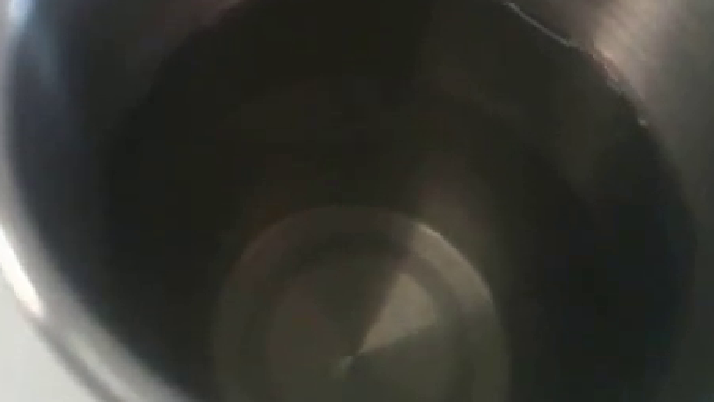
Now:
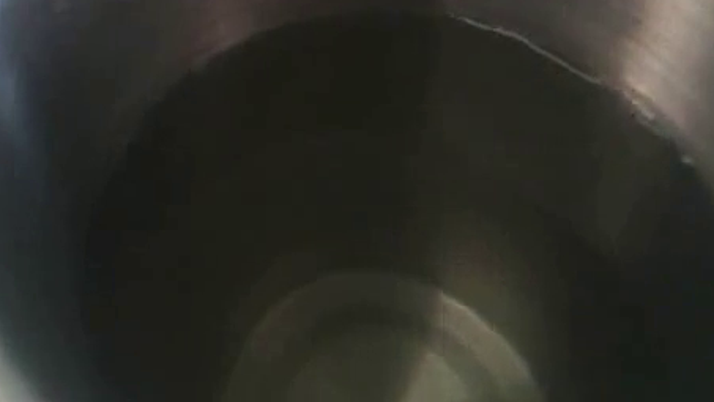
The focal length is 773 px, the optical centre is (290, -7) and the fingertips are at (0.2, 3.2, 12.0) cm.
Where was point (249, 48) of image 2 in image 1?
[257, 2]
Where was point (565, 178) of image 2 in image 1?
[539, 125]
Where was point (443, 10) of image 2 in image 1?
out of view
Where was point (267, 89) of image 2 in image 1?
[271, 36]
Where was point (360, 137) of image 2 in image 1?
[356, 80]
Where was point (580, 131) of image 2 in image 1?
[555, 86]
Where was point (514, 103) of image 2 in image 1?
[498, 57]
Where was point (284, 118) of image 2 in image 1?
[286, 62]
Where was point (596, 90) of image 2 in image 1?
[569, 53]
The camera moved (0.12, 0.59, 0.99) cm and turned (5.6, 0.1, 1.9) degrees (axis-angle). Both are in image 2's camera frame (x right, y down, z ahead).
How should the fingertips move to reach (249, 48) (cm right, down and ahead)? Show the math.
In image 1: (257, 2)
Lens distortion: small
With the camera's turn undone = (257, 2) rotated by (-5.6, -0.1, -1.9) degrees = (257, 79)
Disparity in y = 79 - 48 = 31 px
Pixels from centre = 79 - (-7) = 86 px
Depth = (focal length × move down - pixels from centre × move ahead) / disparity = (773 × 0.59 - 86 × 0.99) / 31 = (456.07 - 85.14) / 31 = 370.93 / 31 = 12.0 cm
Right of the camera = (x - centre x) × depth / focal length = (249 - 290) × 12.0 / 773 = -0.6 cm
Down from the camera = (y - centre y) × depth / focal length = (48 - (-7)) × 12.0 / 773 = 0.9 cm
Offset = (right, down, depth) - fingertips = (-0.6, 0.9, 12.0) - (0.2, 3.2, 12.0) = (-0.8, -2.3, 0.0) cm
Between the fingers? no
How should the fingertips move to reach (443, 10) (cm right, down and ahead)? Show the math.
In image 1: out of view, so can't triangulate
Depth by eye ≈ 11.7 cm
Right of the camera = (x - centre x) × depth / focal length = (443 - 290) × 11.7 / 773 = 2.3 cm
Down from the camera = (y - centre y) × depth / focal length = (10 - (-7)) × 11.7 / 773 = 0.3 cm
Offset = (right, down, depth) - fingertips = (2.3, 0.3, 11.7) - (0.2, 3.2, 12.0) = (2.1, -2.9, -0.3) cm
Between the fingers? no
